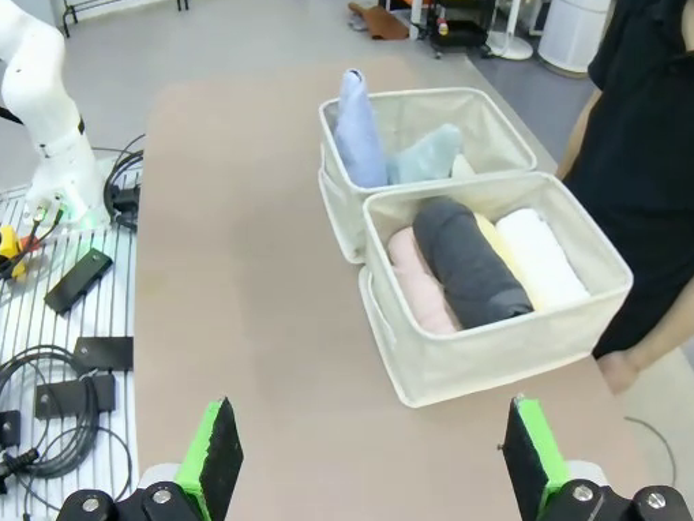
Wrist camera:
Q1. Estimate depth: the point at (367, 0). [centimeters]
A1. 358.8 cm

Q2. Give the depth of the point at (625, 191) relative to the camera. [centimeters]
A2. 63.8 cm

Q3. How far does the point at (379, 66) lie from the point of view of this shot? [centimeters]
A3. 109.4 cm

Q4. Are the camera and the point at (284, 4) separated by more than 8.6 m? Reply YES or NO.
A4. NO

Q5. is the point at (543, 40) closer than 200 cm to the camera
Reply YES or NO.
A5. NO

